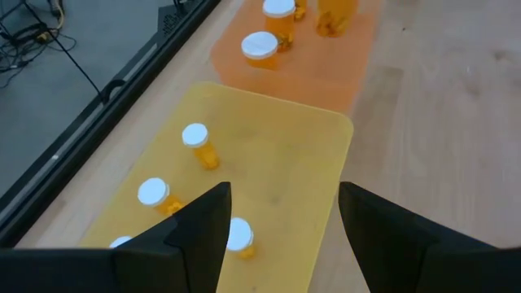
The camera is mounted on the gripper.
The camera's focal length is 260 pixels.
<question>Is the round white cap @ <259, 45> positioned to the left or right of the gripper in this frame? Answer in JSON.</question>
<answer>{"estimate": "left"}</answer>
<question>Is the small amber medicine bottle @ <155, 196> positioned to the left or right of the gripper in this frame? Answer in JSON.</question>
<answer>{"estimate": "left"}</answer>
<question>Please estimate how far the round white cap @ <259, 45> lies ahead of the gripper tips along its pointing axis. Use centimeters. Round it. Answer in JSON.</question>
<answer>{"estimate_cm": 25}</answer>
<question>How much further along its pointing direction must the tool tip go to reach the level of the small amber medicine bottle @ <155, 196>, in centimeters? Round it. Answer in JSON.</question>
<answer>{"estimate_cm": 11}</answer>
